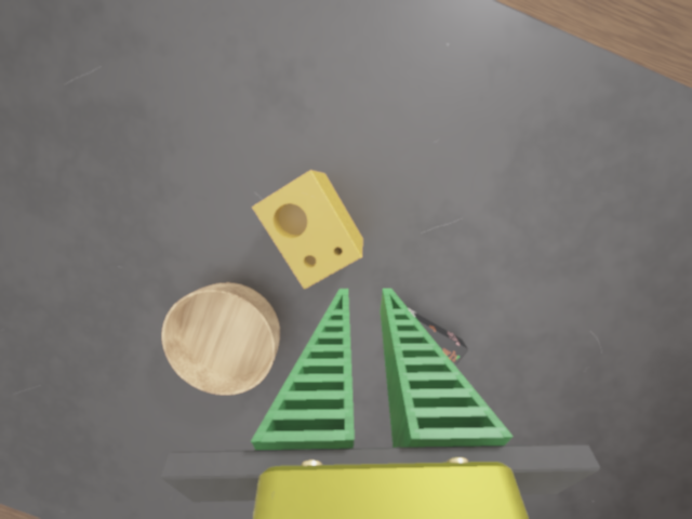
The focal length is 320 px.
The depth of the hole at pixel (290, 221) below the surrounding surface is 13 millimeters.
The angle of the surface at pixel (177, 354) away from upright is 4 degrees.
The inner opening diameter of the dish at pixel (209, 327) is 91 millimeters.
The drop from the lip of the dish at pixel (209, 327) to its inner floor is 23 millimeters.
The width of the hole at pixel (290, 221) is 21 millimeters.
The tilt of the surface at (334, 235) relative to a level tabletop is 0 degrees.
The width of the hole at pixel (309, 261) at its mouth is 8 millimeters.
